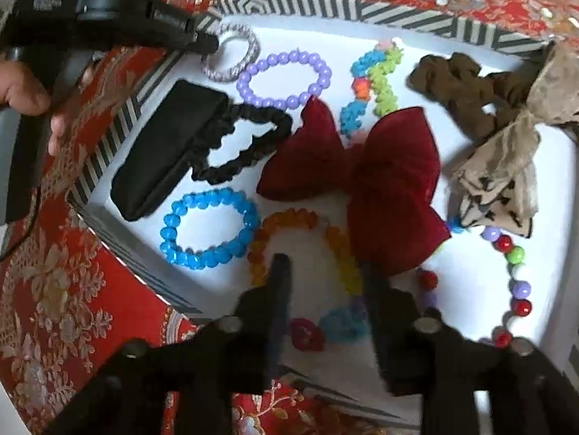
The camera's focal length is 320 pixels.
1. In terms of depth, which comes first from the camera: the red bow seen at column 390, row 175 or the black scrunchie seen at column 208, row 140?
The closer one is the red bow.
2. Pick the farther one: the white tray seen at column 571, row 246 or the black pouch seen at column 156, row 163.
It would be the black pouch.
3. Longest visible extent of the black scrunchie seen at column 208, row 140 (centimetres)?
7.1 centimetres end to end.
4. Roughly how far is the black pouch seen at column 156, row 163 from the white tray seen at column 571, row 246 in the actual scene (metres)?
Best guess: 0.254 metres.
